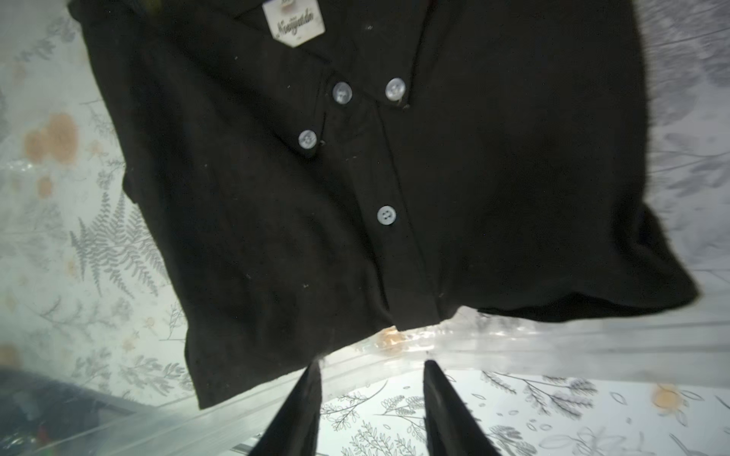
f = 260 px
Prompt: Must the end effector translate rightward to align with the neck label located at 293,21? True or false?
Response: False

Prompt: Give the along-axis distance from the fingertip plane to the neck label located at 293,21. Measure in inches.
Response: 4.7 inches

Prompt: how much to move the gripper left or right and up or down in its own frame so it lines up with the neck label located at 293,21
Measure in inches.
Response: Left 1.8 inches, up 4.8 inches

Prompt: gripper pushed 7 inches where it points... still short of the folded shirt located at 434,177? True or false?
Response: False

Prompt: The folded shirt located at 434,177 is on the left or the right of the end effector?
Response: Right

